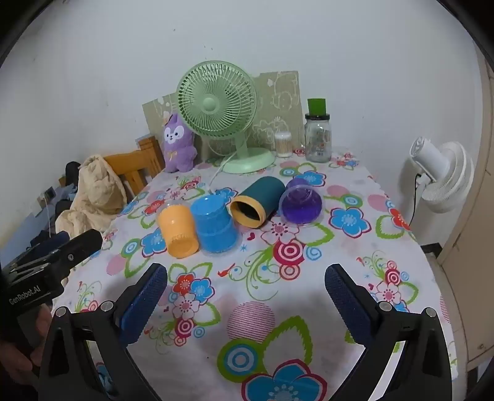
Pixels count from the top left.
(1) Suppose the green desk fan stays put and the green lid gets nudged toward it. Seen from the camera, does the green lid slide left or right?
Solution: left
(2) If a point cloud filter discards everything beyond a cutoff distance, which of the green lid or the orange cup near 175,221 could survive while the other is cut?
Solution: the orange cup
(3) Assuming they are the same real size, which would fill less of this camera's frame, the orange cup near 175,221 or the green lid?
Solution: the green lid
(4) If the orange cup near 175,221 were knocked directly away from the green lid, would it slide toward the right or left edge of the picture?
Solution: left
